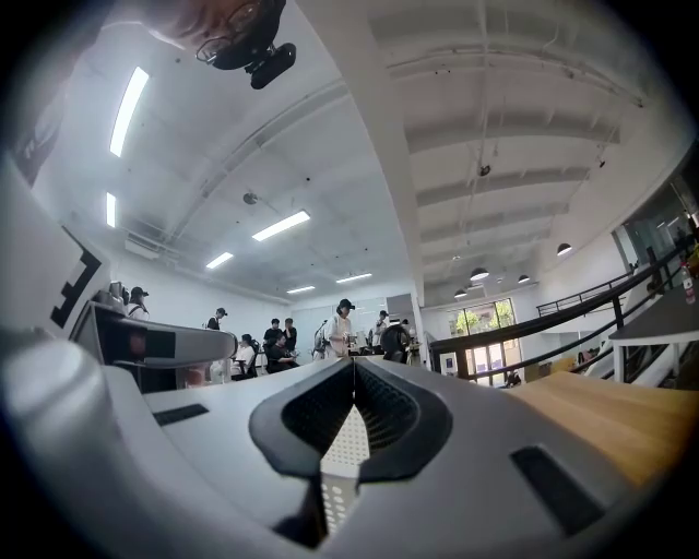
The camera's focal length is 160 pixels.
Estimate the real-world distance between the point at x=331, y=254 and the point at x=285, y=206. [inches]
approx 95.7 in
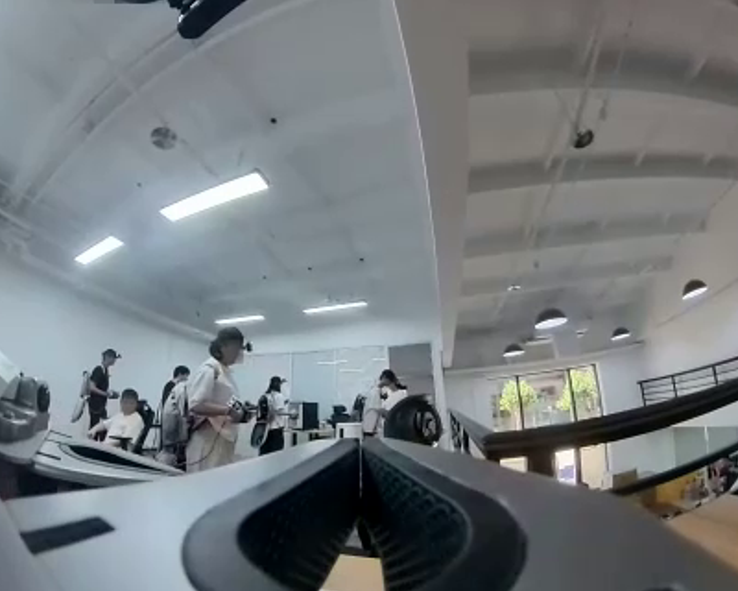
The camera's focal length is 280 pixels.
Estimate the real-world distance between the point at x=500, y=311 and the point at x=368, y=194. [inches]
approx 183.0 in
